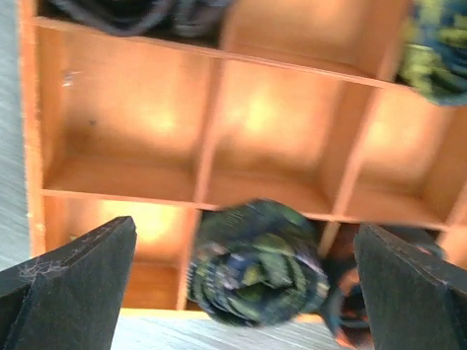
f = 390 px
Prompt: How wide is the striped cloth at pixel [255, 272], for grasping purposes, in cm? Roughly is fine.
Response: 8

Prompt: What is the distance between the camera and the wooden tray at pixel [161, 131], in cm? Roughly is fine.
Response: 24

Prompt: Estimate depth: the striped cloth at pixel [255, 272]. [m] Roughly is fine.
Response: 0.23

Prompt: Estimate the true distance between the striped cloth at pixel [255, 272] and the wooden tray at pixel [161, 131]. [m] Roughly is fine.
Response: 0.10

